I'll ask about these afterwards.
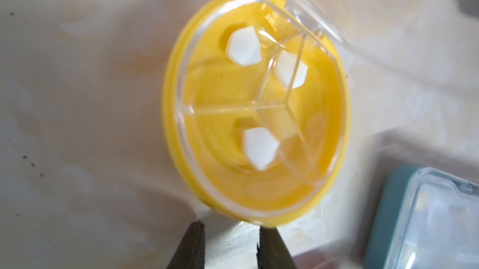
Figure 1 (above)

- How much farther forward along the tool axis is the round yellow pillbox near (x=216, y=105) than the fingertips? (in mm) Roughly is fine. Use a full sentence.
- The fingertips would draw level with the round yellow pillbox near (x=216, y=105) after a forward move of 19 mm.
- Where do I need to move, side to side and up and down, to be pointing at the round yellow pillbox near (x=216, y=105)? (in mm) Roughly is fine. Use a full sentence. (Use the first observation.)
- The sideways and vertical offset from the gripper's axis to the round yellow pillbox near (x=216, y=105) is 4 mm left and 46 mm up.
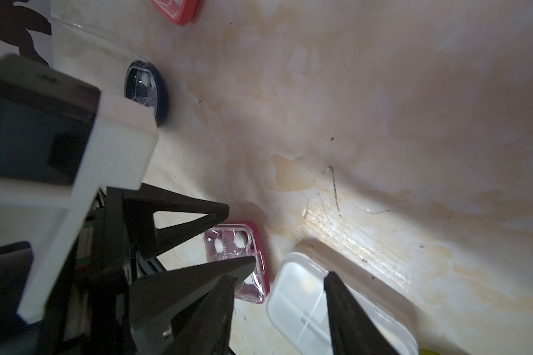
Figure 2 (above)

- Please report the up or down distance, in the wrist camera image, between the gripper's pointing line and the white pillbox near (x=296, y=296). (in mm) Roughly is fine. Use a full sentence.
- According to the wrist camera, the white pillbox near (x=296, y=296) sits relative to the claw's center line at 58 mm down.
